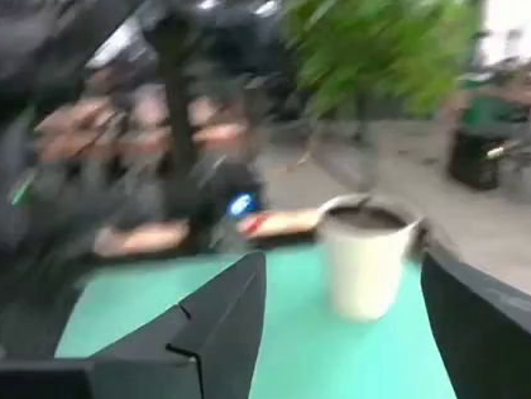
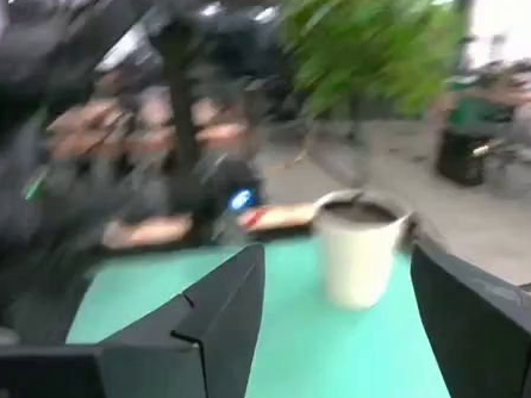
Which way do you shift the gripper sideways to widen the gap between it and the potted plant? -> left
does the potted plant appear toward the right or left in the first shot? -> right
